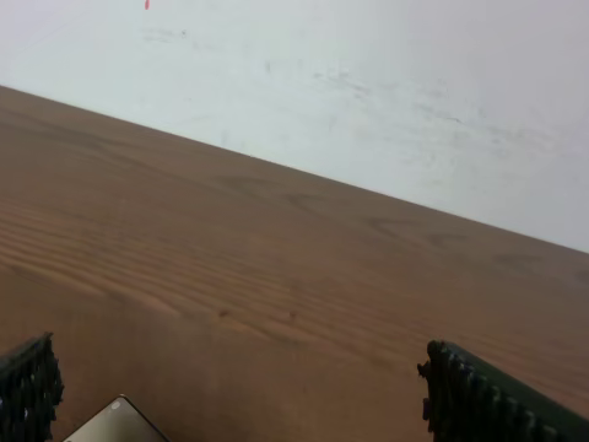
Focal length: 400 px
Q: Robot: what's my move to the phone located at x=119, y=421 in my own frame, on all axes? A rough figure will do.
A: left by 8 centimeters, down by 14 centimeters, forward by 9 centimeters
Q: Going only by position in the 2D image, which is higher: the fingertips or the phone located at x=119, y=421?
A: the fingertips
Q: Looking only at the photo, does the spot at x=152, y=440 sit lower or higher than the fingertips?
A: lower
